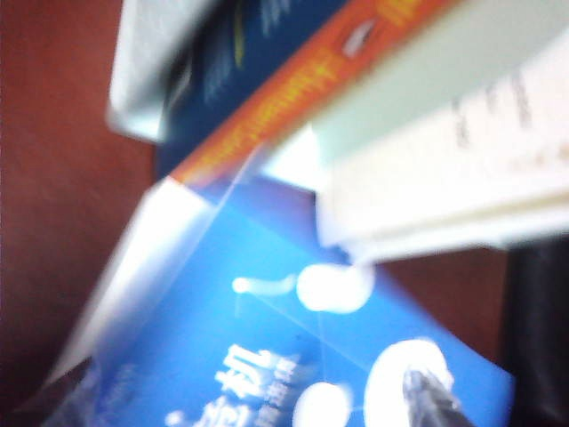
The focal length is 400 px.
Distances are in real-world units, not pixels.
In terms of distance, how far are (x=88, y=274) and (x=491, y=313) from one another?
0.315m

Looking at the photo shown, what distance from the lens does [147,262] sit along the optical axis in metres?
0.176

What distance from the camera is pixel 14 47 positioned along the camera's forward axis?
0.170 metres

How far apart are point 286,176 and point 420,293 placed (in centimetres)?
13.0

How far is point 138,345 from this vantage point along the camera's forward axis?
0.184 m

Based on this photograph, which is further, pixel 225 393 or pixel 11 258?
pixel 225 393

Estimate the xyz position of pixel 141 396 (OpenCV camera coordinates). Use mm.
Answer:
(-67, 81, 181)

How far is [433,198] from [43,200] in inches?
6.67

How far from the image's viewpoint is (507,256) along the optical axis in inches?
15.21

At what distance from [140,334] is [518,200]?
0.581ft

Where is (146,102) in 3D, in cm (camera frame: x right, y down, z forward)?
(-7.2, -5.5, 20.0)

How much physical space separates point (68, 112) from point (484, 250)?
13.20 inches

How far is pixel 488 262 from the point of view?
360 millimetres

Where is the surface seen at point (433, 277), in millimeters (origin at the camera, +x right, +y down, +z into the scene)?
(105, 46, 300)

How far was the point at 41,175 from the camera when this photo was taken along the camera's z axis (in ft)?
0.523

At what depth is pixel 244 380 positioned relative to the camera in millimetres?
211

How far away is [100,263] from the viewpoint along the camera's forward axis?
0.164m

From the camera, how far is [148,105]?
0.657ft

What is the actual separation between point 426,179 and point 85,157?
6.12 inches
